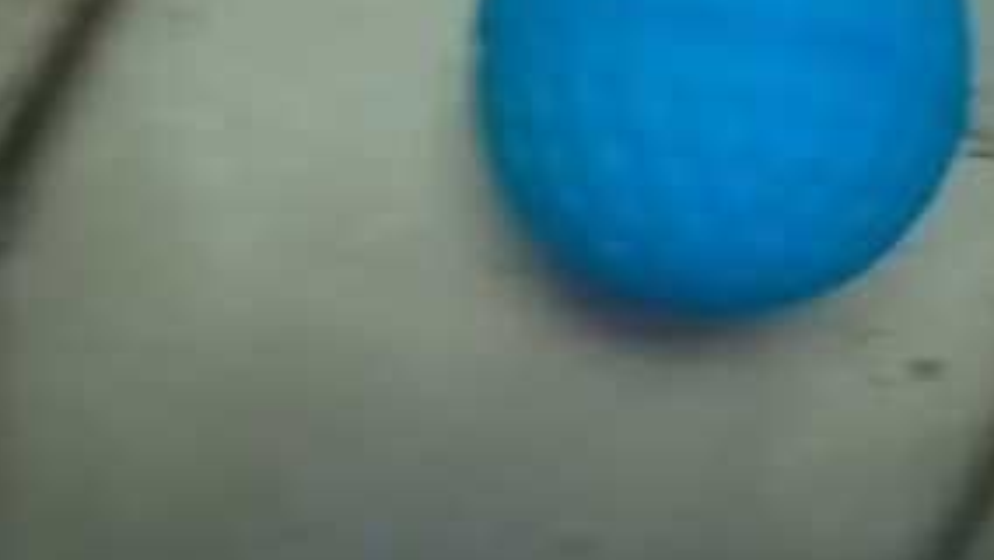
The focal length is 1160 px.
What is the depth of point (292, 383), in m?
0.114
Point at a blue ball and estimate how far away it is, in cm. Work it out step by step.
Location: (726, 54)
Edge pixels: (477, 59), (971, 59)
Apparent span = 971 - 477 = 494 px
True span: about 4.2 cm
Distance from the camera = focal length * true span / apparent span = 1160 * 4.2 / 494 = 9.9 cm
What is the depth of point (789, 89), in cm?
9.2
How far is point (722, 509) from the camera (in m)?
0.113
